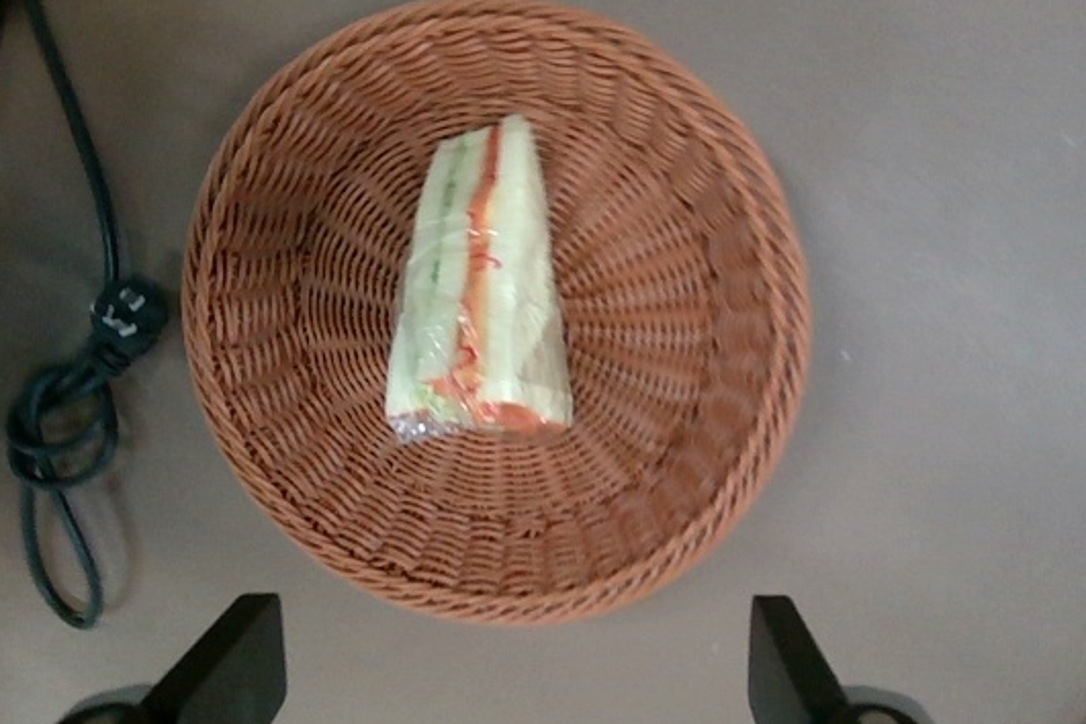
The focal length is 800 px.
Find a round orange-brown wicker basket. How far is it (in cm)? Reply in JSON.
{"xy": [741, 260], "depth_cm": 35.7}
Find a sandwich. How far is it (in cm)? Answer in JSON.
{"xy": [481, 291], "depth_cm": 31.2}
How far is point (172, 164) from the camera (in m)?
0.419
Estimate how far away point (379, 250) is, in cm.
40.2
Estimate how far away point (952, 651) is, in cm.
42.9
